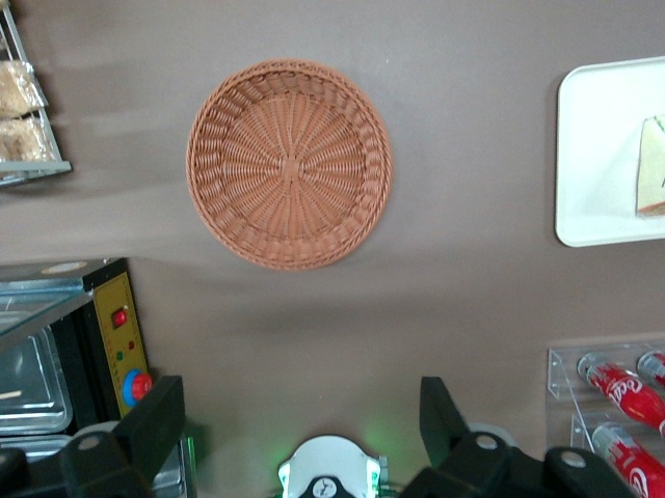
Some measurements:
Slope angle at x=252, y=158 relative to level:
1 deg
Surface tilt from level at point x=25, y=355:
5 deg
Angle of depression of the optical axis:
77 deg
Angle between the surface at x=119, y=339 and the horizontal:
89 deg
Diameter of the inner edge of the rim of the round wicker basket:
11 in
